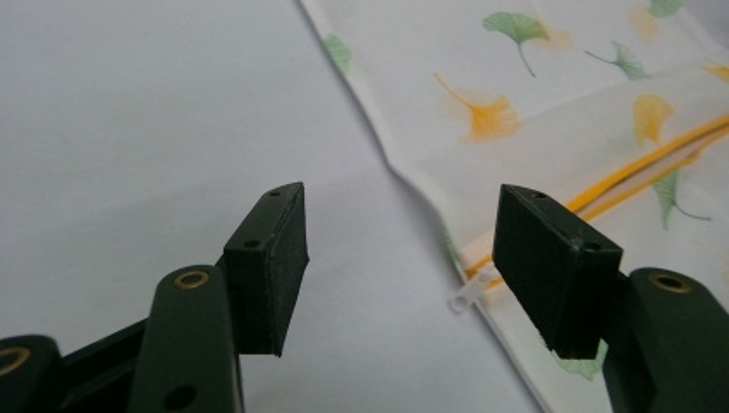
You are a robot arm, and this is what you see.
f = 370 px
Give the depth of the spot at (545,135) relative to the camera. Answer in a sentence. Relative to the camera, the spot at (545,135) sits at a depth of 235 mm.
Give the depth of the spot at (611,284) relative to the camera. Answer in a sentence. Relative to the camera, the spot at (611,284) sits at a depth of 73 mm.
Give the depth of the spot at (422,362) relative to the camera. Answer in a sentence. Relative to the camera, the spot at (422,362) sits at a depth of 158 mm.
Give the depth of the spot at (133,67) relative to the camera. Answer in a sentence. Relative to the camera, the spot at (133,67) sits at a depth of 173 mm.
Give the depth of the spot at (49,258) relative to the camera. Answer in a sentence. Relative to the camera, the spot at (49,258) sits at a depth of 135 mm.
